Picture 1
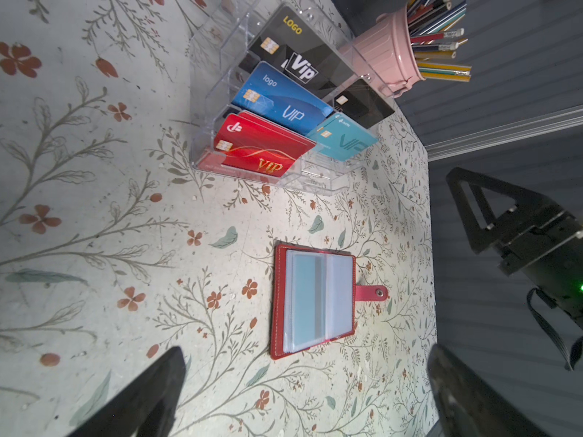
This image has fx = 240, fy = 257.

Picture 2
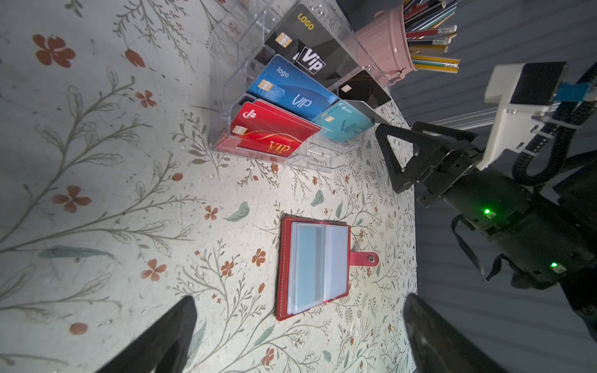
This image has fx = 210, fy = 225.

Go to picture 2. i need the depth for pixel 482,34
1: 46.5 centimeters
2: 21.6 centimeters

1

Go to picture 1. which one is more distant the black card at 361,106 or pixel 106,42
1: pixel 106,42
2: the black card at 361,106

2

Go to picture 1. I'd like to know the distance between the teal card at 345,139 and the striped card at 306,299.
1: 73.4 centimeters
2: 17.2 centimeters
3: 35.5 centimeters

2

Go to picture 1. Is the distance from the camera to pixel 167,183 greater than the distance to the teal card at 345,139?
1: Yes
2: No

2

